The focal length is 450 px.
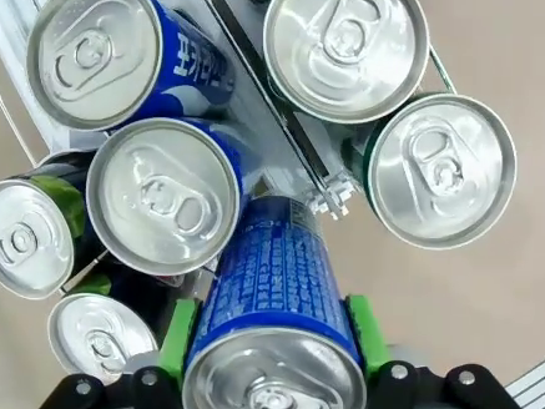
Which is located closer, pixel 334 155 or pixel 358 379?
pixel 358 379

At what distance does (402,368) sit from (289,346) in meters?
0.029

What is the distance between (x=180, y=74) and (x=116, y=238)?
2.43 inches

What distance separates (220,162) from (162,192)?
0.021 meters

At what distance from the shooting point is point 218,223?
14.4cm

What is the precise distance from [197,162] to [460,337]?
26.8 centimetres

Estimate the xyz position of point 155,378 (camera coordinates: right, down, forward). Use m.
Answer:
(-0.028, 0.042, 0.101)

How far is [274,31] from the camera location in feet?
0.421

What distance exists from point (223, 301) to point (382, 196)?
2.35 inches

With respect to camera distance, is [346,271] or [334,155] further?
[346,271]

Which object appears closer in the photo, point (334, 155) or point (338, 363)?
point (338, 363)

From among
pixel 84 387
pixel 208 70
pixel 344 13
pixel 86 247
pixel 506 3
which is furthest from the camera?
pixel 506 3

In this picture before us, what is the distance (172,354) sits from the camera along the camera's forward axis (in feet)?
0.369

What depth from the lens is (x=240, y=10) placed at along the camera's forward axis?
0.829 ft

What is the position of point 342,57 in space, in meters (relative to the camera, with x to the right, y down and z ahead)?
(0.021, -0.044, 0.129)

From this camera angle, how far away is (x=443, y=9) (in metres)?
0.254

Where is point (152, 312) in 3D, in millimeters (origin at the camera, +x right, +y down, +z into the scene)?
(-51, 47, 185)

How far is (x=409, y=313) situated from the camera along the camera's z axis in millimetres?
309

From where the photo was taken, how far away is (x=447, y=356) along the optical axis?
31.8cm

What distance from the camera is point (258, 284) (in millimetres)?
126

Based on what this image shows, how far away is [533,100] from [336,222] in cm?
16.2

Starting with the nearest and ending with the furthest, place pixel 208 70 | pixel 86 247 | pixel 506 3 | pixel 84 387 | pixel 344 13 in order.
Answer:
1. pixel 84 387
2. pixel 344 13
3. pixel 86 247
4. pixel 208 70
5. pixel 506 3

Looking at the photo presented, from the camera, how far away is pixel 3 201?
164 millimetres
